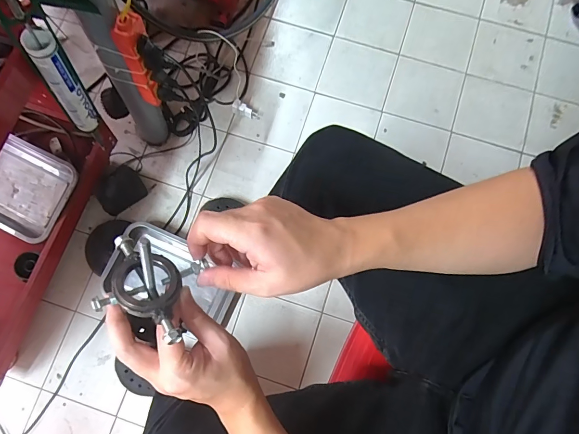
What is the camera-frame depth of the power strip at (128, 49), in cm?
70.0
